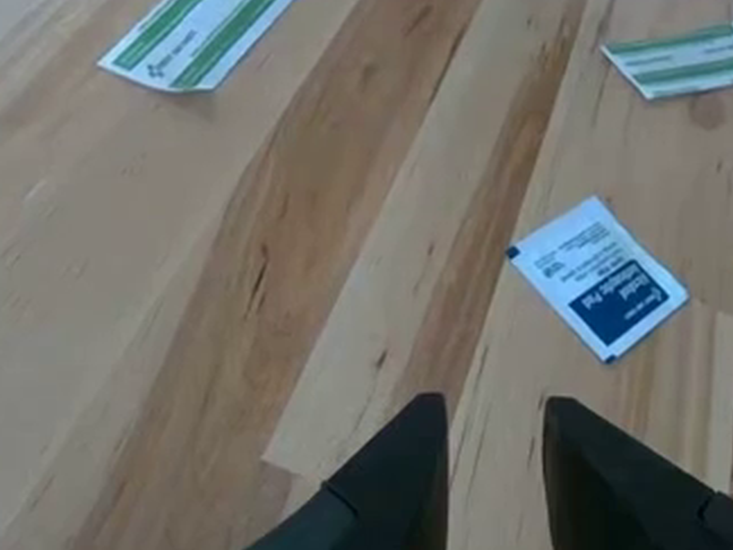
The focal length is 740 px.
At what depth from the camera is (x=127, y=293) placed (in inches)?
8.14

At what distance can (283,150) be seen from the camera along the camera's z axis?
24.6cm

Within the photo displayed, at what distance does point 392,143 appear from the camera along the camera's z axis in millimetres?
259

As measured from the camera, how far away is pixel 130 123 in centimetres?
23.9

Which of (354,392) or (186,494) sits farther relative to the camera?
(354,392)

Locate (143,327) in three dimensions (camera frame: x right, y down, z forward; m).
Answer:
(-0.059, 0.014, 0.202)

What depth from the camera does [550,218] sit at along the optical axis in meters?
0.255

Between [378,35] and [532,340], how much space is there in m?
0.138

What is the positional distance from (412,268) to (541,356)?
49 millimetres

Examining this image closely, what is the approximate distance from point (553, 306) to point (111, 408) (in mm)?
134

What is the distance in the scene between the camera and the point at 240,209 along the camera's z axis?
23.0 cm

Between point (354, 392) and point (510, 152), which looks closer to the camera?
point (354, 392)

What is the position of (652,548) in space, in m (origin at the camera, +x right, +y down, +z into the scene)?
(0.026, 0.025, 0.064)

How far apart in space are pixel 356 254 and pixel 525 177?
0.075 meters

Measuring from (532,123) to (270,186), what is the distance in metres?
0.108

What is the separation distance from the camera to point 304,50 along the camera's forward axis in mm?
274

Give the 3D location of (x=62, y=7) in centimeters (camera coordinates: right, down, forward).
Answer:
(-10.1, -8.9, 26.0)

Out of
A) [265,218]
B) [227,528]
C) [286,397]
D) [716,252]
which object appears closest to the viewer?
[227,528]

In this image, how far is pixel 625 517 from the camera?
0.070 meters

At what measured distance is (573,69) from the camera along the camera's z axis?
0.304 m

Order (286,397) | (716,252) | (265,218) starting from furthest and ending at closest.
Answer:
1. (716,252)
2. (265,218)
3. (286,397)

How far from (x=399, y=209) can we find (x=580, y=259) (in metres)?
0.065

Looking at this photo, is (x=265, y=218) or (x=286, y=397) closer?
(x=286, y=397)
